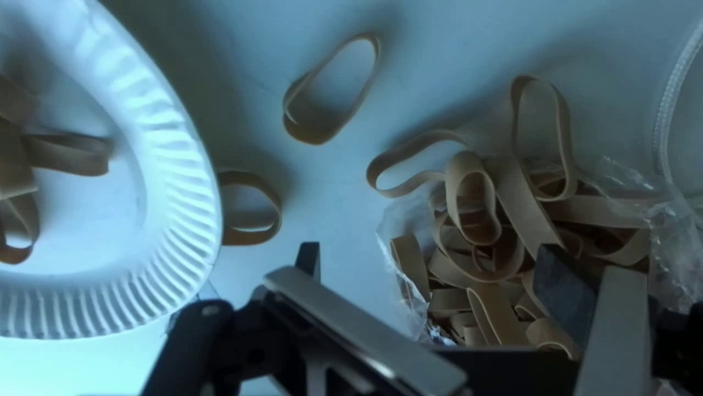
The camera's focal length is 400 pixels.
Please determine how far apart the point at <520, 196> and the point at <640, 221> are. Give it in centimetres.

5.6 cm

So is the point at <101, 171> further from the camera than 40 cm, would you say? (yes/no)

no

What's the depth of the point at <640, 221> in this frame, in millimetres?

181 mm

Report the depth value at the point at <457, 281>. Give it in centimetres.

20.9 cm

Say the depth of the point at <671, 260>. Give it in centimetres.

18.5 cm

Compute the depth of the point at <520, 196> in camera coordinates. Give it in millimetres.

178 mm

